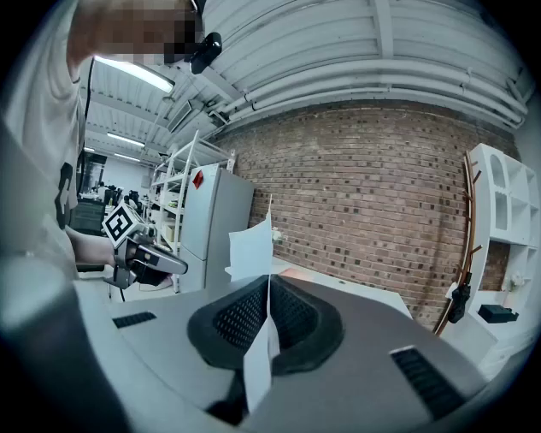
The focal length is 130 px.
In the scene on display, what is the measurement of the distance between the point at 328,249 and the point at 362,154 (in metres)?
0.911

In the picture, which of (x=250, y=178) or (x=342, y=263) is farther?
(x=250, y=178)

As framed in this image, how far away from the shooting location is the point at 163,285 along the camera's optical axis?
1.253 m

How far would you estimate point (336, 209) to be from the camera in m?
1.057

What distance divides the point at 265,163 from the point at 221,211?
2.702ft

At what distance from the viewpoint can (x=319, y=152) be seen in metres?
1.178

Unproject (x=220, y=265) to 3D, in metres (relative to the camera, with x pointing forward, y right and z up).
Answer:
(1.211, -0.497, -0.495)

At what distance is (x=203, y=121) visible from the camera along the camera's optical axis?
6.182 feet

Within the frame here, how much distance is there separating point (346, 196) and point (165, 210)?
8.708 ft

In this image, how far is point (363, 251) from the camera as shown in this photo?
0.902 m

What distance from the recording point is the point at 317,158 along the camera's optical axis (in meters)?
1.185

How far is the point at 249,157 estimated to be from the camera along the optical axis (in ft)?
5.643

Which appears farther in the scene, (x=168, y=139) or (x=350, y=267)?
(x=168, y=139)

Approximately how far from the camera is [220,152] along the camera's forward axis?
1750mm

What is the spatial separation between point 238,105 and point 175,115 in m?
1.602

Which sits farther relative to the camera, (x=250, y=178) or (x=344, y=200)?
(x=250, y=178)

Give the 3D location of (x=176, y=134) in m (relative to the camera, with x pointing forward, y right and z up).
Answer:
(2.424, -2.306, 1.984)
